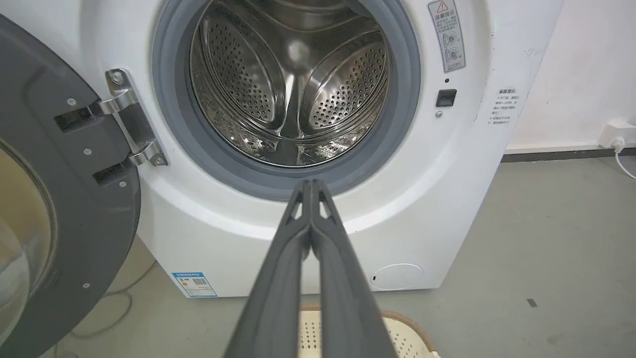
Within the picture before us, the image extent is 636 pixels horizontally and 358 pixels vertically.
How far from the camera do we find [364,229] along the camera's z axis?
43.4cm

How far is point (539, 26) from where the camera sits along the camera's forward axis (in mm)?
246

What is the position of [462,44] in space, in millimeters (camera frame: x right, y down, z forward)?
(172, -152, 276)

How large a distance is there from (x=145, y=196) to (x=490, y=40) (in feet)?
1.705

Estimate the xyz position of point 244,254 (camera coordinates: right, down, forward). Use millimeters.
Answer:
(-140, 160, 478)

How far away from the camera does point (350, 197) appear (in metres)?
0.418

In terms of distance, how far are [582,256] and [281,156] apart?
2.821 ft

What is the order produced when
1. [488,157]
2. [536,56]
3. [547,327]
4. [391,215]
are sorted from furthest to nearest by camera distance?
[547,327] > [391,215] > [488,157] > [536,56]

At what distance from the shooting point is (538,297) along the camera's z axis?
556 mm

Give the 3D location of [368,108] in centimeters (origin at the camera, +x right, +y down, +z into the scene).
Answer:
(8.7, -10.7, 39.8)

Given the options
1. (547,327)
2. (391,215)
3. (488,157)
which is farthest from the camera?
(547,327)

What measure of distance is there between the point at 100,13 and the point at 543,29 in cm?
48.6

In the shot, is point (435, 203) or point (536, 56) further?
point (435, 203)

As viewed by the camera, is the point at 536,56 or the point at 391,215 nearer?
the point at 536,56

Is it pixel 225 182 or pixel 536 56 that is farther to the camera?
pixel 225 182

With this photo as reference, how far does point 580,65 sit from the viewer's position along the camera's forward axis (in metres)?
0.756

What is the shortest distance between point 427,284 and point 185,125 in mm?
591

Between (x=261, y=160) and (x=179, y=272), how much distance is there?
307mm

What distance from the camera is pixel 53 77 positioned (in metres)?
0.231

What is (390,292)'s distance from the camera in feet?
1.952

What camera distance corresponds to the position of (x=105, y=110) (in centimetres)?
27.9

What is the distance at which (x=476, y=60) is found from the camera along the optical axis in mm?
279

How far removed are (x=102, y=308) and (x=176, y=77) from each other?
0.688 m
